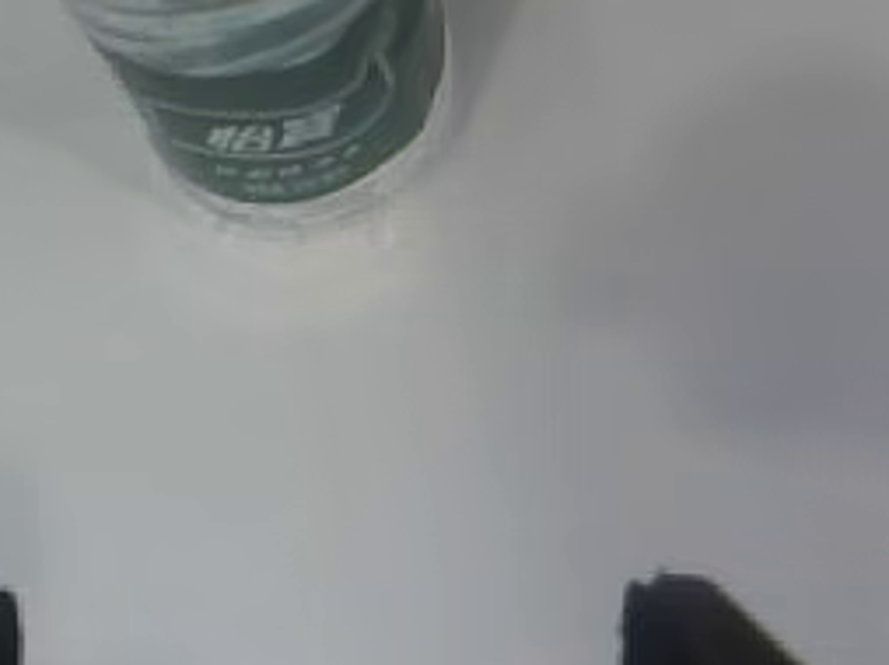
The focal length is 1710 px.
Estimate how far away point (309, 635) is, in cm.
31.1
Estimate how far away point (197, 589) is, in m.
0.32
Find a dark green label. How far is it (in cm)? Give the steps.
Location: (295, 131)
Edges: (167, 155), (441, 22)
Apparent span = √((441 − 167)² + (155 − 22)²) = 305 px
Actual span ≈ 5.3 cm
Depth = focal length × actual span ÷ apparent span = 1710 × 5.3 ÷ 305 = 29.7 cm
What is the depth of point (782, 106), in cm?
33.2
